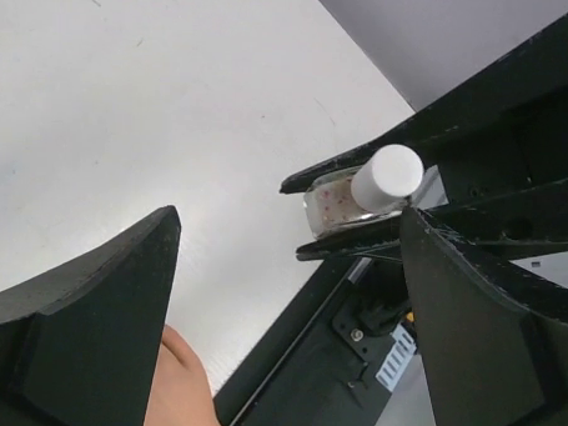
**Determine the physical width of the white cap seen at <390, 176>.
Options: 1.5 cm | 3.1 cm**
1.5 cm

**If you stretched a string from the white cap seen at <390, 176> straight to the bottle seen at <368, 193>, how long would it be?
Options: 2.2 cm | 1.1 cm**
1.1 cm

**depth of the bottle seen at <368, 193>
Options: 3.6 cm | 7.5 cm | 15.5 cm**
15.5 cm

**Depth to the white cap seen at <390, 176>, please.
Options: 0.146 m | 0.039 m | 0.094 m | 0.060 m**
0.146 m

